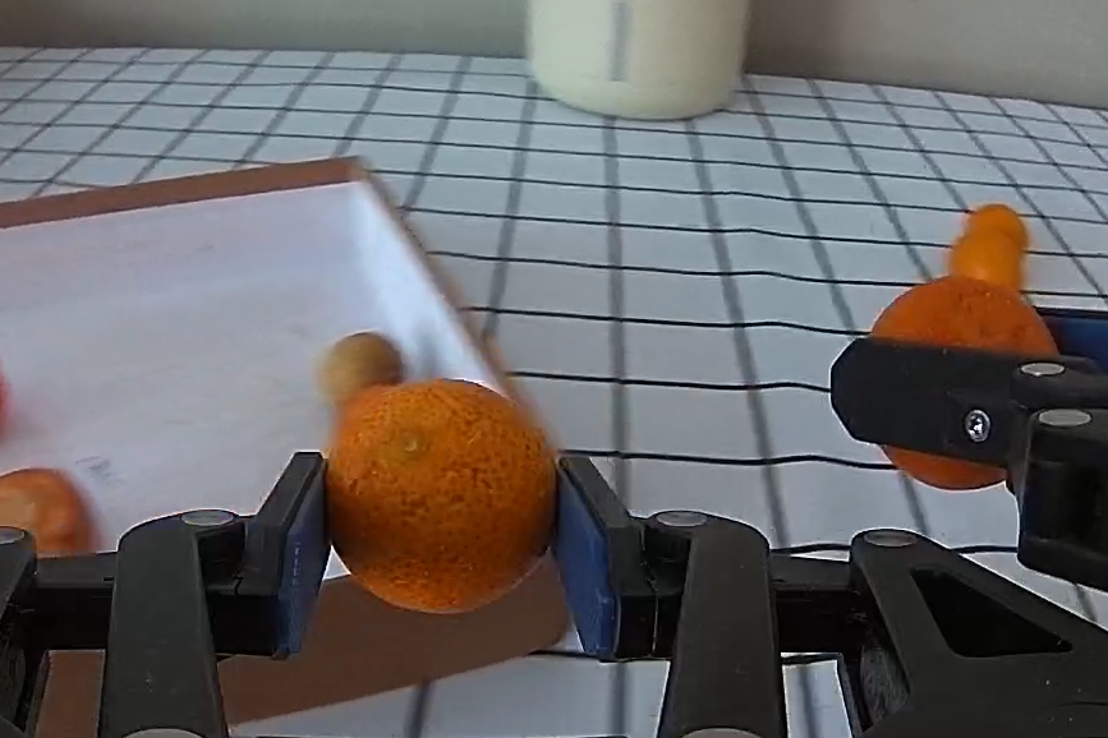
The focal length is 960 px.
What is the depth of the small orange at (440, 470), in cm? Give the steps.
Actual size ≈ 3.5 cm
Opposite edges: (440, 379), (440, 612)
Size in the image = 612 − 379 = 233 px
Distance from the camera = focal length × actual size ÷ size in the image = 960 × 3.5 ÷ 233 = 14.4 cm
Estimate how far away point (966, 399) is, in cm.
13.6
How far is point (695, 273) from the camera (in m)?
0.395
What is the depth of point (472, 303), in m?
0.375
